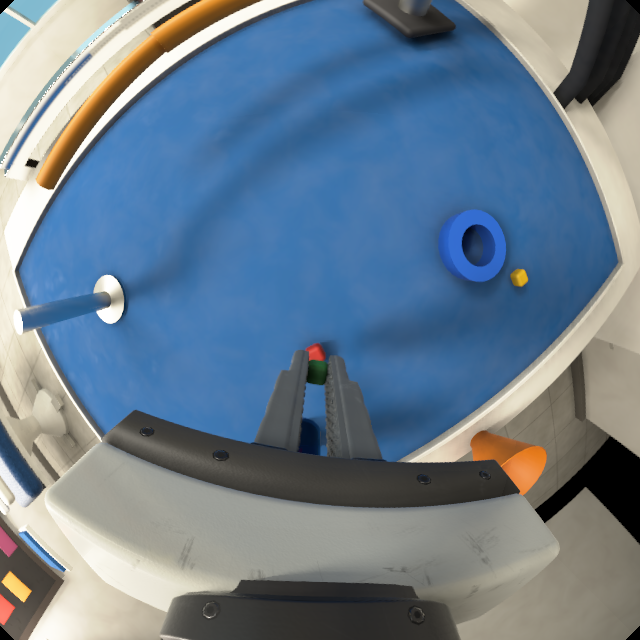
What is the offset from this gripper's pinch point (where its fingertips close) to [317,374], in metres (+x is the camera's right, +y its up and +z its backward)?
(0.000, -0.002, 0.016)

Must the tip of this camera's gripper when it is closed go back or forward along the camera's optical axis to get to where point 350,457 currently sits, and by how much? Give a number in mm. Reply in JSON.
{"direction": "back", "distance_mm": 117}

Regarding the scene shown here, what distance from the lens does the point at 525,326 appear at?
0.811ft

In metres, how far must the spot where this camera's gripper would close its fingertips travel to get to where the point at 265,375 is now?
0.076

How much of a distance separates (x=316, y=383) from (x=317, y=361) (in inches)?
0.65

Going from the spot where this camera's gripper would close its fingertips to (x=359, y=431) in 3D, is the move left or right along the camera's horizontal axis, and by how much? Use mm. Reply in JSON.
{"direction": "right", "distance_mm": 19}

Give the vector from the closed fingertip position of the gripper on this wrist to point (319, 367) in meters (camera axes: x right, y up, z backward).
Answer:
(0.002, 0.003, 0.016)

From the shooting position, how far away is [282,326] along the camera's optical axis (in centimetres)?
24.8

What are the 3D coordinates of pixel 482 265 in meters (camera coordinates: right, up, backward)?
(0.155, 0.052, -0.218)

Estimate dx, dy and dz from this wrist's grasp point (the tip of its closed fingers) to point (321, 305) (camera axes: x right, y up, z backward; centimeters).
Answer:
(0.4, 5.0, -3.8)

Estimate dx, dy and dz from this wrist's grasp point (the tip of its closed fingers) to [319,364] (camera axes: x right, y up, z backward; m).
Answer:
(0.002, 0.004, 0.014)

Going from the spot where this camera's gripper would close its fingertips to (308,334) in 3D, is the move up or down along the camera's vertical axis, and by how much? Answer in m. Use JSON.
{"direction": "up", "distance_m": 0.023}

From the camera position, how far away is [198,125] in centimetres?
20.5

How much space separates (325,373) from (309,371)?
12 millimetres

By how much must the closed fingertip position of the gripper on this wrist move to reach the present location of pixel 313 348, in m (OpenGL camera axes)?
(-0.004, 0.011, -0.032)

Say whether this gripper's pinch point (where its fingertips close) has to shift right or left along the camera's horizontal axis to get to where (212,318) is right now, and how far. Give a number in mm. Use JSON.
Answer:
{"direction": "left", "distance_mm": 103}

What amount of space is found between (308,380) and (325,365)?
0.054 ft

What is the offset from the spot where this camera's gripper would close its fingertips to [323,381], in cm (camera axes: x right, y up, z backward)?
(0.5, -0.8, 1.5)

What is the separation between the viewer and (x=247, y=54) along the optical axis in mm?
185

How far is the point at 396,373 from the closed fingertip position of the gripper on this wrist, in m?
0.096
